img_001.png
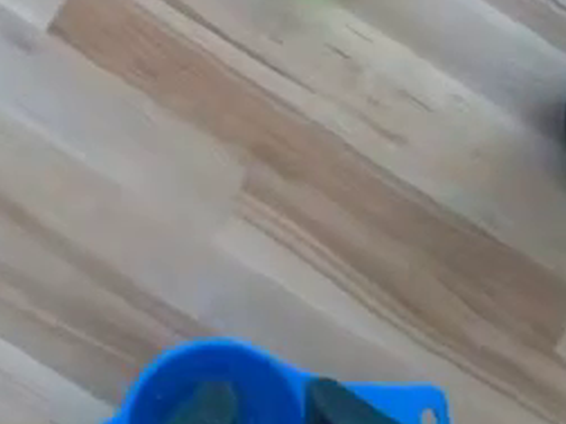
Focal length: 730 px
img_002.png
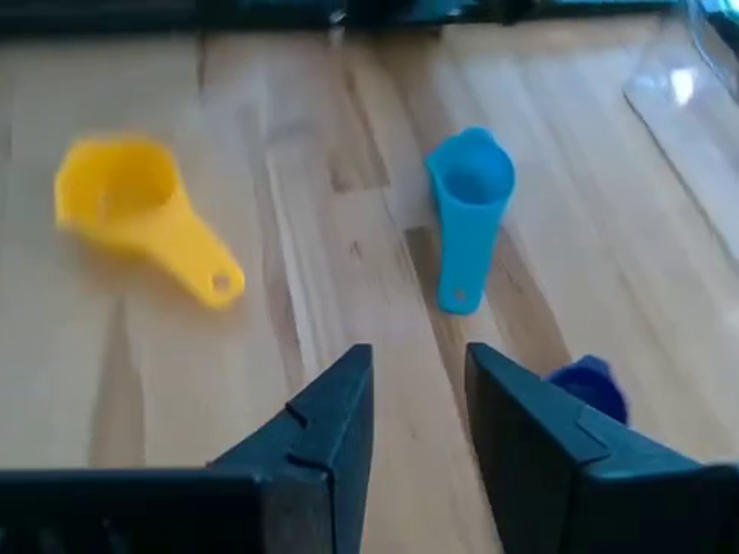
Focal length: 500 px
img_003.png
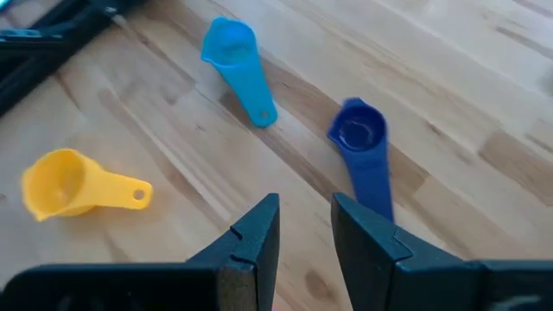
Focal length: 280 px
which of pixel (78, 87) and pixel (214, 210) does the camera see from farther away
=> pixel (78, 87)
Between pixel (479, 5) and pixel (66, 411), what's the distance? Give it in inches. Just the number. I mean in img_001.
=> 11.2
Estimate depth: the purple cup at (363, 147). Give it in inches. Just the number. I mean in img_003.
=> 11.2
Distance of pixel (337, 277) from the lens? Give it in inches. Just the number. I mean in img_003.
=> 10.2
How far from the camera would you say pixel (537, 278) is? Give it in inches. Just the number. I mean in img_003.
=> 1.4
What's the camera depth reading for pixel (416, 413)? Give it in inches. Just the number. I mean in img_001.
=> 12.1
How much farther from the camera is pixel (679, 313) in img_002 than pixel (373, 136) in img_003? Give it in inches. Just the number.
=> 3.1
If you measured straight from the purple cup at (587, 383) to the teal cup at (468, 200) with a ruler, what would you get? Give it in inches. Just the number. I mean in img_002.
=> 6.1
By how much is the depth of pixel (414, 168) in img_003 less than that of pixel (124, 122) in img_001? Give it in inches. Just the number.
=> 2.6
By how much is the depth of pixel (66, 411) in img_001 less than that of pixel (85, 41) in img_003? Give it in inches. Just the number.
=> 3.1
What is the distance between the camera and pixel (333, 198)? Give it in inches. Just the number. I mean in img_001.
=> 14.1
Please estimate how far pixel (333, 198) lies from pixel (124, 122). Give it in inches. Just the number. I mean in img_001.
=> 4.2
